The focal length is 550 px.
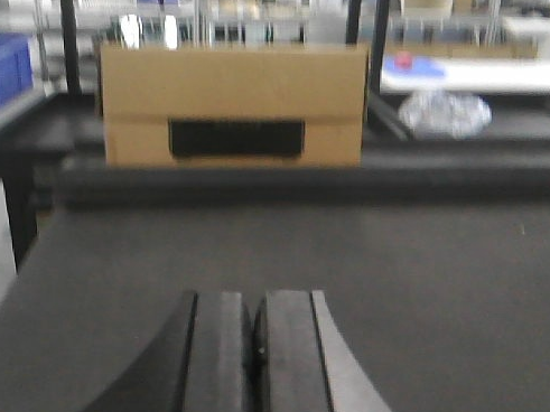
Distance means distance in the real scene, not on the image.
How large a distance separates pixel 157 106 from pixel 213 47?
14.3 cm

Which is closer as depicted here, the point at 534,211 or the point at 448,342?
the point at 448,342

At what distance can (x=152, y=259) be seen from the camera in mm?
822

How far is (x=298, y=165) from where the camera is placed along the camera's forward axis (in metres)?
1.02

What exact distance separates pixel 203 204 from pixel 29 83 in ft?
3.31

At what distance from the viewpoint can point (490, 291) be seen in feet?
2.62

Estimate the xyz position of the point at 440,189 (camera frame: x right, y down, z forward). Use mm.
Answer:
(310, -32, 1066)

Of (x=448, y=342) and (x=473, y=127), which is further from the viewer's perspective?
(x=473, y=127)

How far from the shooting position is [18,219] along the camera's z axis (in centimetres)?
137.1

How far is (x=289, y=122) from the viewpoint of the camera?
997 millimetres

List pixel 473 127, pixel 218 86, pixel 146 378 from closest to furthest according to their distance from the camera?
1. pixel 146 378
2. pixel 218 86
3. pixel 473 127

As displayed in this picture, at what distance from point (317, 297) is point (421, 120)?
1.75m

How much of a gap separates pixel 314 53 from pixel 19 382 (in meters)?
0.66

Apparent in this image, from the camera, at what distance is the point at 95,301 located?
28.46 inches

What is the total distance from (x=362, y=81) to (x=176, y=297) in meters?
0.51

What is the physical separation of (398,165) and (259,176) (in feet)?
0.86

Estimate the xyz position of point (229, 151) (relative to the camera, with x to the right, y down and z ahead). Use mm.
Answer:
(-83, -98, 998)

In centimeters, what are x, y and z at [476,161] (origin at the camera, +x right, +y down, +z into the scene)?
(38.4, -8.6, 108.9)

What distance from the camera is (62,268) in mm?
790

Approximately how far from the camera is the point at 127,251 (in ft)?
2.75

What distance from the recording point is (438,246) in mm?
900

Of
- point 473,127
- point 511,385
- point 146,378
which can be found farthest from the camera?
point 473,127

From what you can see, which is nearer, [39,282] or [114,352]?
[114,352]
